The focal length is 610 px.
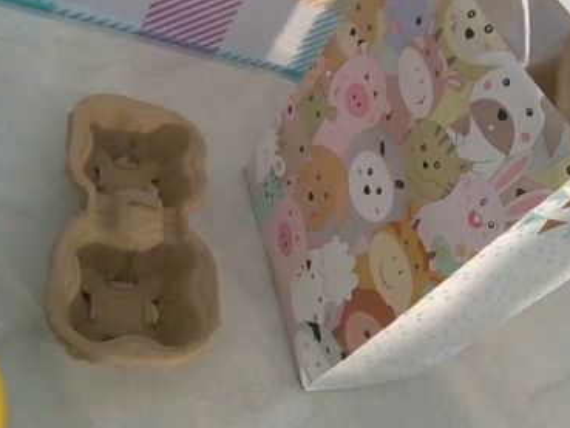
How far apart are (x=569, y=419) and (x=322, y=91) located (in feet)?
1.27

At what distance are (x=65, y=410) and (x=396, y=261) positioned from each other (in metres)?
0.21

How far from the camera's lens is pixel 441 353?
44.4cm

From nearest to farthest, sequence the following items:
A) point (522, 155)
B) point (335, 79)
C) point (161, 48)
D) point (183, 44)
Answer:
point (522, 155) → point (335, 79) → point (161, 48) → point (183, 44)

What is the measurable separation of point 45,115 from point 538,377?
1.650ft

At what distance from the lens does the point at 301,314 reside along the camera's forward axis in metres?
0.45

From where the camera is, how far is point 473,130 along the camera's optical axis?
0.33m

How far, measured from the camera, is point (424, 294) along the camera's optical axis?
357 millimetres

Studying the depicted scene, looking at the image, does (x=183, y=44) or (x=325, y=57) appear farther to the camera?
(x=183, y=44)

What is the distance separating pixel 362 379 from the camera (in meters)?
0.46

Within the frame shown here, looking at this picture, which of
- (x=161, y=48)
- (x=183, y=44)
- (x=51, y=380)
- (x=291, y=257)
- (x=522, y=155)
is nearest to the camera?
(x=522, y=155)

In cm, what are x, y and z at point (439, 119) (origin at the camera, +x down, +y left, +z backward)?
(-5.5, -9.0, -34.7)

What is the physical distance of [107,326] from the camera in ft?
1.32

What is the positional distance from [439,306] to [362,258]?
0.190 ft

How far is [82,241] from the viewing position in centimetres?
39.2

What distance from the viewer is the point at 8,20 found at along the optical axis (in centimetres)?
52.6

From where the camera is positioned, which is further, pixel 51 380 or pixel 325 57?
pixel 325 57

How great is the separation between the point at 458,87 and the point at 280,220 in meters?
0.20

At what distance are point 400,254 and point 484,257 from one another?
0.182 ft

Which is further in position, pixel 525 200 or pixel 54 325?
pixel 54 325

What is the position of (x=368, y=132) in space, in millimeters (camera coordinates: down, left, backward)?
(-55, -56, -404)

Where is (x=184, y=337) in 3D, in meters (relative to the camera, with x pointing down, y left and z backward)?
(0.077, 0.062, -0.390)

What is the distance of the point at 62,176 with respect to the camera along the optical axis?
461mm
